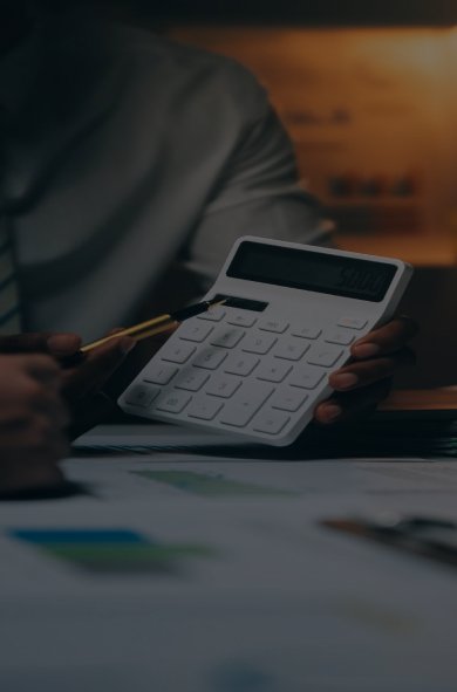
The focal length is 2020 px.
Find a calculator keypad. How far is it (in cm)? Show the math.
Pixel: (241, 370)
Edge pixels: (124, 396), (359, 335)
Size in pixels = sqrt((359 - 124)^2 + (396 - 335)^2) = 243 px
Actual size: about 15.3 cm
Depth = focal length * actual size / size in pixels = 2020 * 15.3 / 243 = 127.2 cm
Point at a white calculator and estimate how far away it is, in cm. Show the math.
Pixel: (268, 340)
Edge pixels: (147, 417), (397, 260)
Size in pixels = sqrt((397 - 147)^2 + (417 - 260)^2) = 295 px
Actual size: about 18.9 cm
Depth = focal length * actual size / size in pixels = 2020 * 18.9 / 295 = 129.4 cm
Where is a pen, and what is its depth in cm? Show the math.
Pixel: (156, 324)
Edge pixels: (80, 350), (224, 301)
Size in pixels = sqrt((224 - 80)^2 + (350 - 301)^2) = 152 px
Actual size: about 9.6 cm
Depth = focal length * actual size / size in pixels = 2020 * 9.6 / 152 = 127.6 cm
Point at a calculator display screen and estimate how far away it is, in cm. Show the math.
Pixel: (312, 271)
Edge pixels: (232, 260), (390, 282)
Size in pixels = sqrt((390 - 232)^2 + (282 - 260)^2) = 160 px
Actual size: about 10.4 cm
Depth = focal length * actual size / size in pixels = 2020 * 10.4 / 160 = 131.3 cm
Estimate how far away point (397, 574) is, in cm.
89.4
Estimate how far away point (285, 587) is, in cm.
87.6
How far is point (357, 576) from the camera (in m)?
0.889
